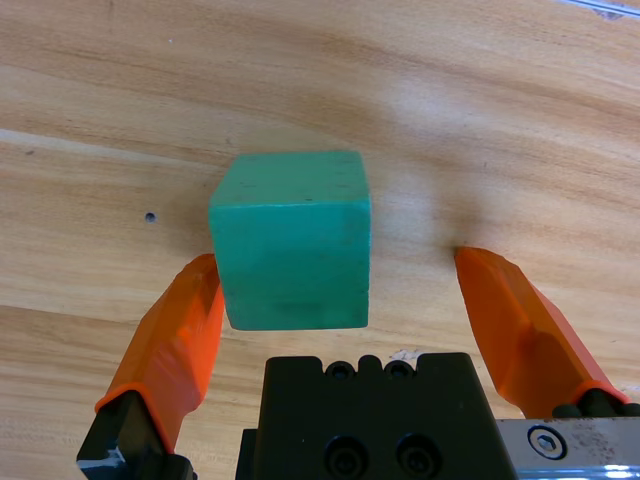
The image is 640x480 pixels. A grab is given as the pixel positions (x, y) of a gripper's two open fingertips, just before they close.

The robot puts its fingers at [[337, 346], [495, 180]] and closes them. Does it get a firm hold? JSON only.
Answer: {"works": false, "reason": "slips"}

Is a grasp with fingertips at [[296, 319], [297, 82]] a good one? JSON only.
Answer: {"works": true}

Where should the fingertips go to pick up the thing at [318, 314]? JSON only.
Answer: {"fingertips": [[202, 270], [419, 179]]}

